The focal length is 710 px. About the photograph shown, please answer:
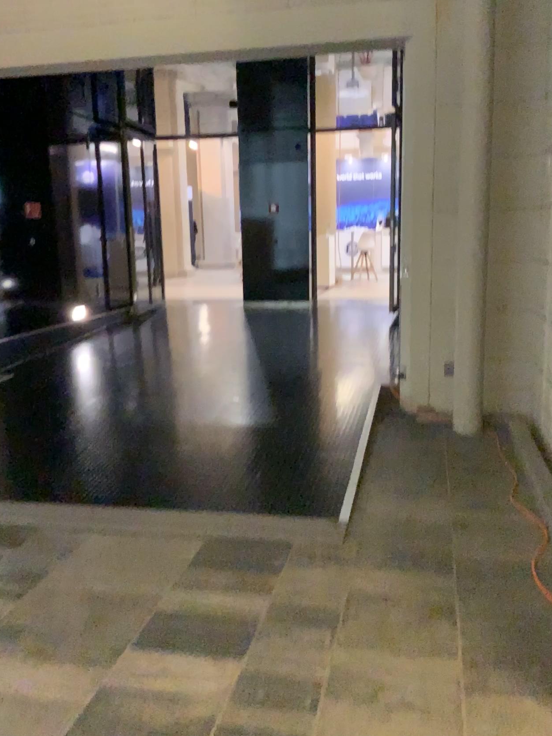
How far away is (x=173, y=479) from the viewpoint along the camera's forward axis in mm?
4137

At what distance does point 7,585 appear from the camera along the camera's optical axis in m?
3.11

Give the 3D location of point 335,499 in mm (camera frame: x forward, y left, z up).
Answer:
(3744, -314, -692)

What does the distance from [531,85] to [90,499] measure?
3808mm

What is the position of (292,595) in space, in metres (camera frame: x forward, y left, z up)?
(2.95, -0.07, -0.94)

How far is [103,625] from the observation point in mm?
2739

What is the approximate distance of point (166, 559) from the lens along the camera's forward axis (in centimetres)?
328

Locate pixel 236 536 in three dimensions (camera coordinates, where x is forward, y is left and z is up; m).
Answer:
(3.51, 0.19, -0.83)

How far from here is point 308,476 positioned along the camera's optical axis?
13.2 feet

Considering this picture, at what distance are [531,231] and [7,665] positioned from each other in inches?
161

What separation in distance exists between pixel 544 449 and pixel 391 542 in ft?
5.62

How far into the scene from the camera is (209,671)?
8.10 ft

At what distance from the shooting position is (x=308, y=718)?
88.3 inches

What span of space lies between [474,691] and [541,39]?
382 cm

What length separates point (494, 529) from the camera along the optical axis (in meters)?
3.63

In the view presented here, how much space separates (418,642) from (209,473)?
1.80 m

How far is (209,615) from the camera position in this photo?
2797mm
